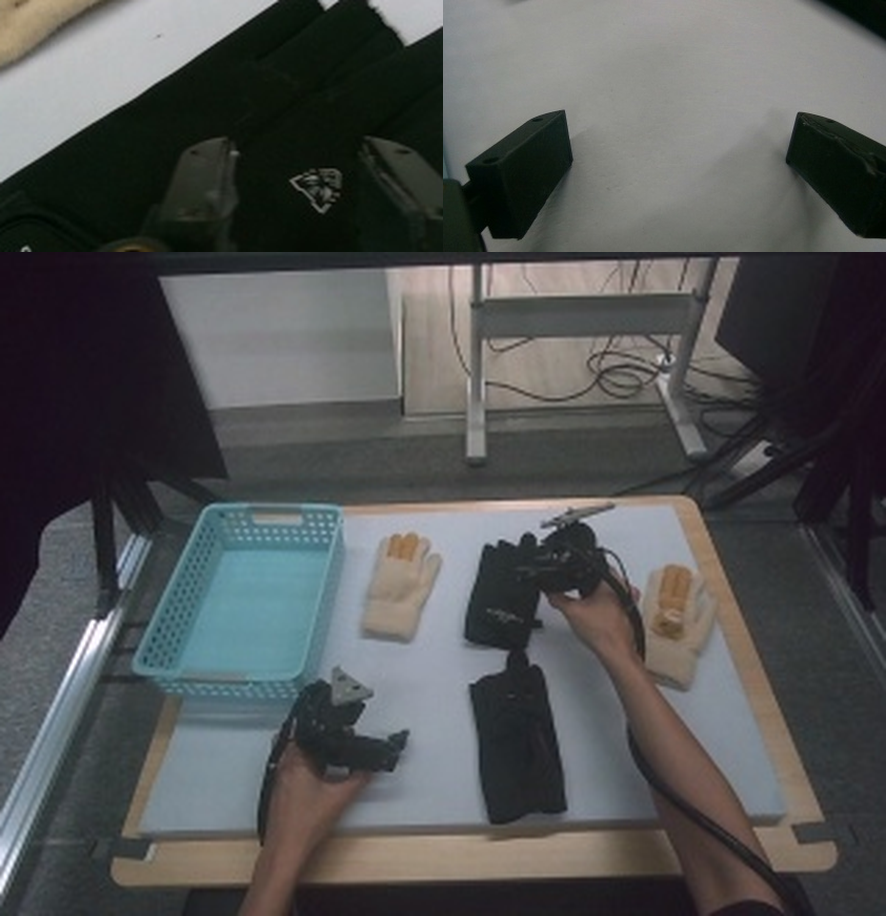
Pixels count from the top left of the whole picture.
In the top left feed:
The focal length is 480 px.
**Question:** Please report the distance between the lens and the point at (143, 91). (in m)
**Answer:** 0.189m

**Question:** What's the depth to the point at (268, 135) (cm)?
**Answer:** 16.1cm

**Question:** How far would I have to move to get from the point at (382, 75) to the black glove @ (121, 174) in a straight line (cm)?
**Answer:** 9.8cm

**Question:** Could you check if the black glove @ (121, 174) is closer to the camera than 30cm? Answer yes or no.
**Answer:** yes

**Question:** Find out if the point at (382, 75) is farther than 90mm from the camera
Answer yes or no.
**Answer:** yes

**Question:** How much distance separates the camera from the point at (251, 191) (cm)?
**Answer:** 14.3cm

